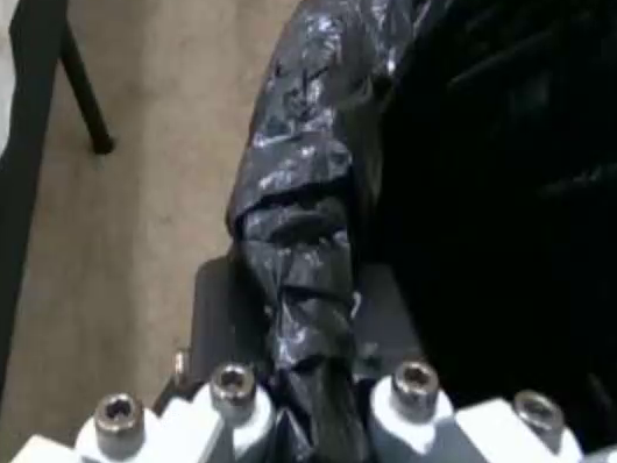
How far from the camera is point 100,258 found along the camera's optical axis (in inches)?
26.54

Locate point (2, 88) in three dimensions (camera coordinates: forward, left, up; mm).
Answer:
(298, 170, 60)

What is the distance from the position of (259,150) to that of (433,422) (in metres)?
0.051

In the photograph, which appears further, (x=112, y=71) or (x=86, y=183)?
(x=112, y=71)

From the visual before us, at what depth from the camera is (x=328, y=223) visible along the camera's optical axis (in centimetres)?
10.5

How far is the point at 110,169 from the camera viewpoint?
0.749 m

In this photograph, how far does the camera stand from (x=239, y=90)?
802mm

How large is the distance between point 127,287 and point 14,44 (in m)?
0.262

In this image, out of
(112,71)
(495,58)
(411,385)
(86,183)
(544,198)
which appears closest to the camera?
(411,385)

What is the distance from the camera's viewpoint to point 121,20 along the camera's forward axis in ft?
3.004

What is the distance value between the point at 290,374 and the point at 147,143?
717mm

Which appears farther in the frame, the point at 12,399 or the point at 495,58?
the point at 12,399

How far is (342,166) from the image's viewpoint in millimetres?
109

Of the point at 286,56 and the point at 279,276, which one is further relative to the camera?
the point at 286,56

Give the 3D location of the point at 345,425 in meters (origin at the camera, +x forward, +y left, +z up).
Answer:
(0.088, -0.005, -0.022)

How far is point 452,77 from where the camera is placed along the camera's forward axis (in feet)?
0.525

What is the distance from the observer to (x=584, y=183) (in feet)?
0.636

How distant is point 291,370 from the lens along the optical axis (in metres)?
0.091

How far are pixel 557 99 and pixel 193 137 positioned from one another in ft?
2.071

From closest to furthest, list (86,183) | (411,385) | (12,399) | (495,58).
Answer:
(411,385), (495,58), (12,399), (86,183)

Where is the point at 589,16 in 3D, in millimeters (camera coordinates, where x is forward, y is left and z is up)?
(165, -75, 43)

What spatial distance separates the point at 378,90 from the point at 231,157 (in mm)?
629

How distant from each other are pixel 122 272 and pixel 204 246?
101mm
